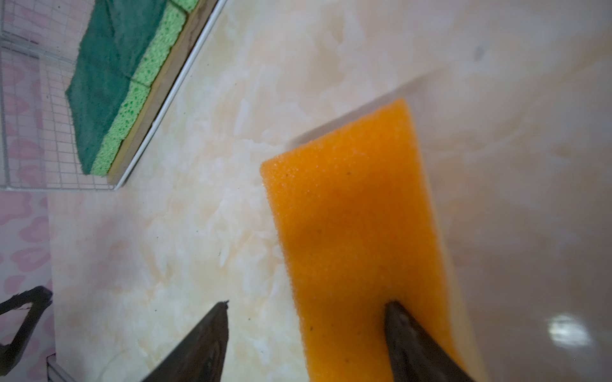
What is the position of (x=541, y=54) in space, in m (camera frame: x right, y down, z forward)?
(0.081, -0.044, 0.073)

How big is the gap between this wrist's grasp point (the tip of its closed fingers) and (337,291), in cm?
1.8

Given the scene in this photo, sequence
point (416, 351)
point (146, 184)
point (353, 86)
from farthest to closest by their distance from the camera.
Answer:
1. point (146, 184)
2. point (353, 86)
3. point (416, 351)

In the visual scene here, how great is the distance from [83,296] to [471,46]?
557 mm

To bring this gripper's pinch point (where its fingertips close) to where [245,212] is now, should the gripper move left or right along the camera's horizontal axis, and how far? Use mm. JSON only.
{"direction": "left", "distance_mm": 40}

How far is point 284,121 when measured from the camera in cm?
13.1

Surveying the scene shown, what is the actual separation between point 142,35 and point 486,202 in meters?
0.232

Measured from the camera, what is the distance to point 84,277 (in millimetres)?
353

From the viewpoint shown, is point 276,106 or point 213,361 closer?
point 213,361

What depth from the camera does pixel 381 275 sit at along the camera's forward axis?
0.291ft

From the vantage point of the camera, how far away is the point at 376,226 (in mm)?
89

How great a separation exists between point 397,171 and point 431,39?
0.054 metres

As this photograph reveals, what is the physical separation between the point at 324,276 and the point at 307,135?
0.071m

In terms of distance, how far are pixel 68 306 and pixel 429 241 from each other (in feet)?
2.064

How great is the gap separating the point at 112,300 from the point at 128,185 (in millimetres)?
158

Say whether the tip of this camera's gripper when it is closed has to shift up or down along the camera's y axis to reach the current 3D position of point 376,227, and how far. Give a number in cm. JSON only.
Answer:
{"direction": "up", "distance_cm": 3.7}

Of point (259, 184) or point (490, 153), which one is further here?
point (259, 184)

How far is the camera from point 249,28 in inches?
5.72

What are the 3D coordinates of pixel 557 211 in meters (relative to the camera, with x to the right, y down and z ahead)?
(0.084, 0.006, 0.071)

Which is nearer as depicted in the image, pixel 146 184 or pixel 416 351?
pixel 416 351

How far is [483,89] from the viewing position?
81mm

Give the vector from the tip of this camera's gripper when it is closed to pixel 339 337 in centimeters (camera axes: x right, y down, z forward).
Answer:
(1.7, 1.1, 0.2)

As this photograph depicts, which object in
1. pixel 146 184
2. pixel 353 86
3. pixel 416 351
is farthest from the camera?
pixel 146 184

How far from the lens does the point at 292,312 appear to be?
0.130m

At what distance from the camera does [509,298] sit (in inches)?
3.05

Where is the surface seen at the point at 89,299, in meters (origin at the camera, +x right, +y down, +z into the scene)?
(-0.345, 0.160, 0.342)

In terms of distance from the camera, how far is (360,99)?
106 millimetres
